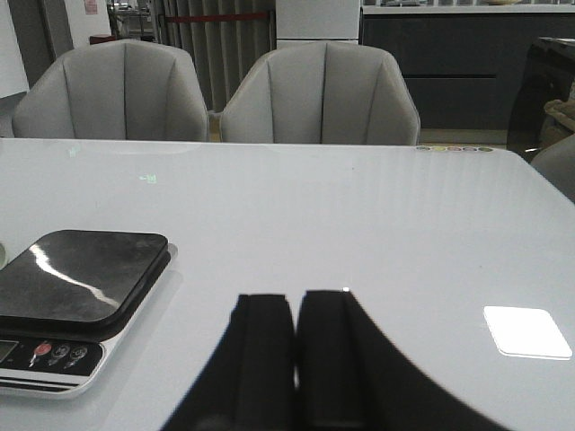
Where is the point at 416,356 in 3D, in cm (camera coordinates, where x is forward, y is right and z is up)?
(36.1, 10.7, -12.3)

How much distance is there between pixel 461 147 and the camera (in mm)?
839

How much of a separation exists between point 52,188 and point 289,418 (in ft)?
2.36

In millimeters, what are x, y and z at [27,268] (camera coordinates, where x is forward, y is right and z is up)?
(415, -240, -59)

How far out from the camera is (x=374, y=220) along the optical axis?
1.906ft

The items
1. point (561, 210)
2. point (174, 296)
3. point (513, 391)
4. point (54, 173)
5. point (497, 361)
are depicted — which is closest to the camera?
point (513, 391)

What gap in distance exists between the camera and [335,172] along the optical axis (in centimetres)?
73.7

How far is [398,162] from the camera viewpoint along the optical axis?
2.531 ft

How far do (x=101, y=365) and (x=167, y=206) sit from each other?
32.5 centimetres

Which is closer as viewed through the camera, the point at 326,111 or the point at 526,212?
the point at 526,212

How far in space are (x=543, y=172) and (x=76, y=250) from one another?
69.7 centimetres

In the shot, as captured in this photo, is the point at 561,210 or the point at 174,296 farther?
the point at 561,210

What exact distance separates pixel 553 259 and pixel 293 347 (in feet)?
1.61

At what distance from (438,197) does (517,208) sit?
0.10 metres

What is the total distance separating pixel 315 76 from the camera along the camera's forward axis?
1.14m

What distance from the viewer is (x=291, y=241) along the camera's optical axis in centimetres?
53.0

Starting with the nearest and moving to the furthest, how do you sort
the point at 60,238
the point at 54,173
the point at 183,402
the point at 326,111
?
1. the point at 183,402
2. the point at 60,238
3. the point at 54,173
4. the point at 326,111

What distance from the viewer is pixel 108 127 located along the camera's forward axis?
119.6 cm

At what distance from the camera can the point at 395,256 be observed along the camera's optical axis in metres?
0.50

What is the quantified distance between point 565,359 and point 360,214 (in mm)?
292

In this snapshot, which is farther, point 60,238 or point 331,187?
point 331,187

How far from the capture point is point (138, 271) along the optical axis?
407mm

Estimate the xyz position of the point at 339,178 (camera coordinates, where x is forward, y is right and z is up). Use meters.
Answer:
(0.716, 0.088, 0.044)
